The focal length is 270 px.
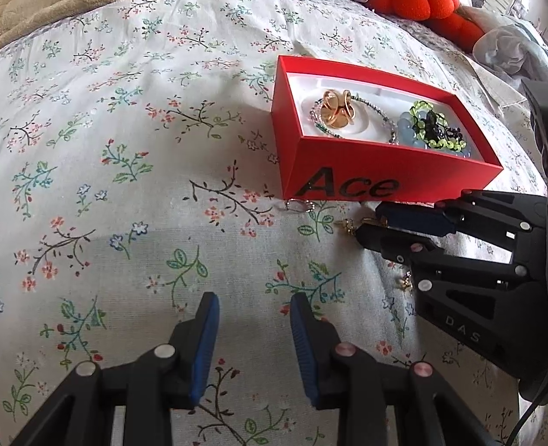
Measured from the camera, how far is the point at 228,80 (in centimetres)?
22.4

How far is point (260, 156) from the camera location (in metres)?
0.182

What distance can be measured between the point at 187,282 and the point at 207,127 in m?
0.117

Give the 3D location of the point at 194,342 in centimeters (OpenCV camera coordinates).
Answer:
(-2.6, 3.9, 7.8)

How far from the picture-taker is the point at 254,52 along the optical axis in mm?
297

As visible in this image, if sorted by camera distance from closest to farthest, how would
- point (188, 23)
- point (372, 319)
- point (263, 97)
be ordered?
1. point (372, 319)
2. point (263, 97)
3. point (188, 23)

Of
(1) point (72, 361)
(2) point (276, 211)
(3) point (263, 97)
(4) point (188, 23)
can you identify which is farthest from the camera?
(4) point (188, 23)

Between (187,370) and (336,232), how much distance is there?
0.124 meters

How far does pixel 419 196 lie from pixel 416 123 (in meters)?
0.055

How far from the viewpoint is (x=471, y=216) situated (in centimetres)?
13.2

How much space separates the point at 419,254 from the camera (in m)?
0.124

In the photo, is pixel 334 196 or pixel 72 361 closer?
pixel 72 361

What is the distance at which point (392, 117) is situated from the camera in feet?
0.588

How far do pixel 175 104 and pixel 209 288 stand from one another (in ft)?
0.513

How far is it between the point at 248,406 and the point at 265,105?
215 mm

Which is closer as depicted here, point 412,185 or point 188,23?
point 412,185

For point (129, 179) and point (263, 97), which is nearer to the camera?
point (129, 179)

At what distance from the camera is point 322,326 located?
92 mm

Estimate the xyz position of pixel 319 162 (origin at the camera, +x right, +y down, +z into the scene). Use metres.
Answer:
(0.025, -0.033, 0.142)

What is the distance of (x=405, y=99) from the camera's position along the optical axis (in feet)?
0.632

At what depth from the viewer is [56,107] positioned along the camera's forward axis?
0.175 metres

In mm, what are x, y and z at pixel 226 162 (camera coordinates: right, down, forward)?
(-31, -41, 171)

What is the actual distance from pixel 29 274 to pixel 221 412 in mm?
135
